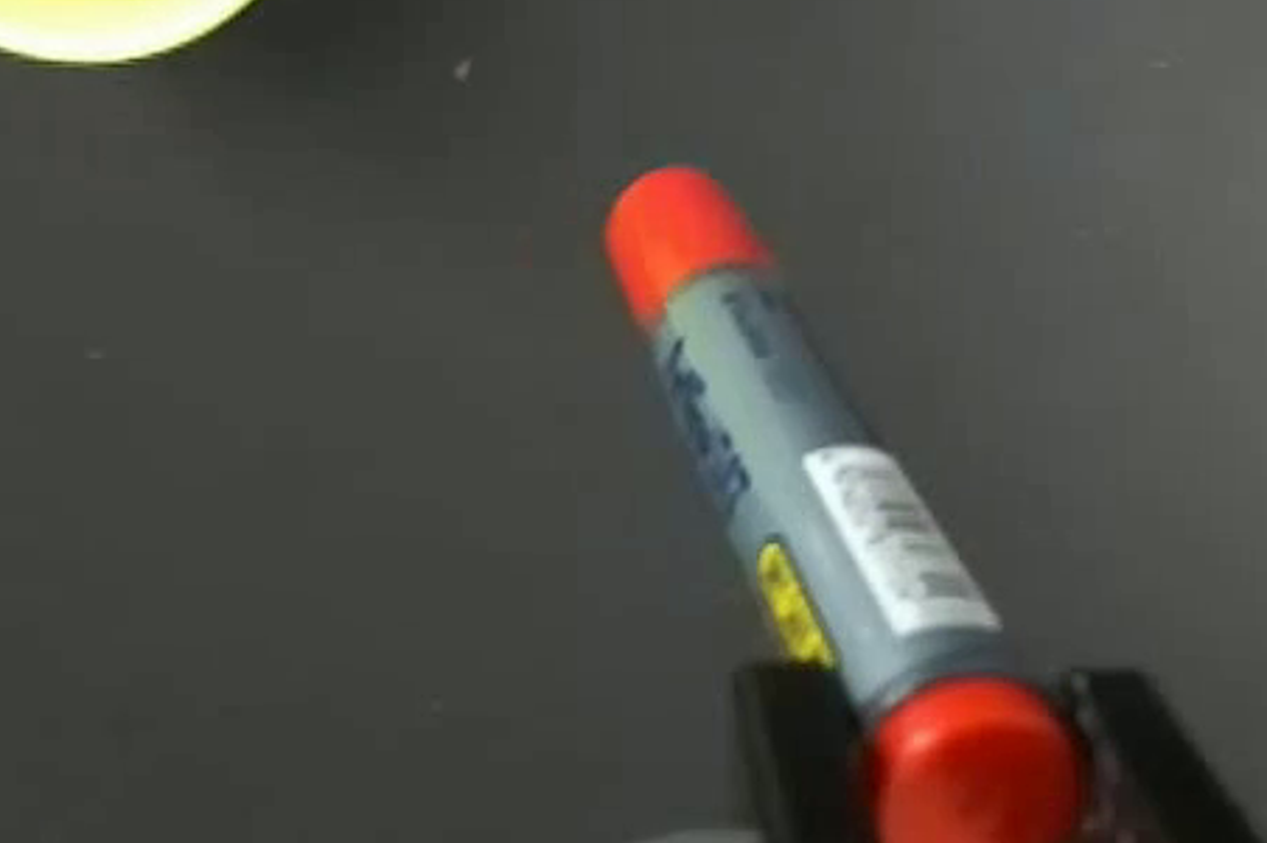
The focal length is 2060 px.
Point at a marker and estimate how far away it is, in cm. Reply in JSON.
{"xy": [881, 620], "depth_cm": 17.1}
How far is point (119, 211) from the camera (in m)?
0.441
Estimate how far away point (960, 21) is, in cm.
40.4
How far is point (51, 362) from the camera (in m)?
0.458
